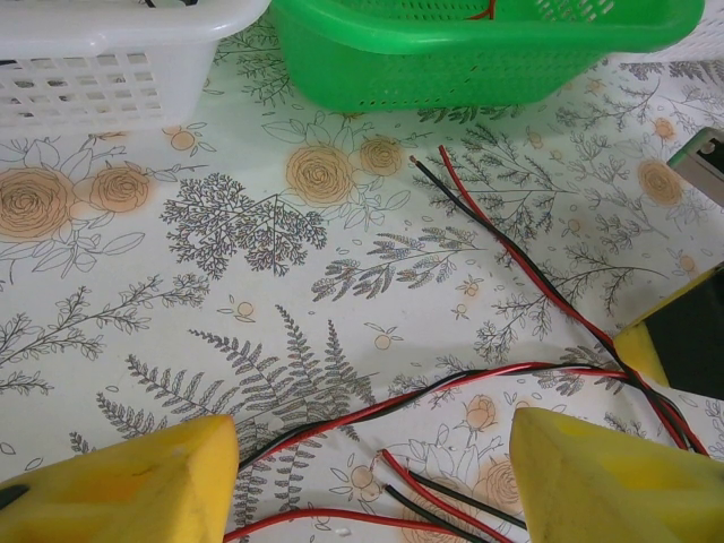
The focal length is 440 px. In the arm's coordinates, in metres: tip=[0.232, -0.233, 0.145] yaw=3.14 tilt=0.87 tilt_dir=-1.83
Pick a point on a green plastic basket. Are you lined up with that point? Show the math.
Green plastic basket: pixel (365, 70)
Spot straight below the gripper: (297, 441)
Error right in the picture: about 0.018 m
Error up in the picture: about 0.171 m
Picture right, in the arm's axes = (cos(yaw), sin(yaw)) = (cos(3.14), sin(3.14)) = (-1.000, 0.002)
Picture up, in the arm's axes = (-sin(yaw), cos(yaw)) = (-0.002, -1.000)
Move = error right * picture right + error up * picture up = 0.018 * (-1.000, 0.002) + 0.171 * (-0.002, -1.000) = (-0.018, -0.171) m
Target = tip + move = (0.232, -0.233) + (-0.018, -0.171) = (0.214, -0.404) m
Distance to move = sqrt((-0.018)^2 + (-0.171)^2) = 0.172 m
Lined up (within 0.02 m)? 0.172 >= 0.02, so no
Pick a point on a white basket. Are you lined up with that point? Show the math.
White basket: pixel (96, 67)
Spot straight below the gripper: (297, 441)
Error right in the picture: about -0.089 m
Error up in the picture: about 0.125 m
Picture right, in the arm's axes = (cos(yaw), sin(yaw)) = (cos(3.14), sin(3.14)) = (-1.000, 0.002)
Picture up, in the arm's axes = (-sin(yaw), cos(yaw)) = (-0.002, -1.000)
Move = error right * picture right + error up * picture up = -0.089 * (-1.000, 0.002) + 0.125 * (-0.002, -1.000) = (0.089, -0.125) m
Target = tip + move = (0.232, -0.233) + (0.089, -0.125) = (0.321, -0.358) m
Distance to move = sqrt(0.089^2 + (-0.125)^2) = 0.153 m
Lined up (within 0.02 m)? 0.153 >= 0.02, so no
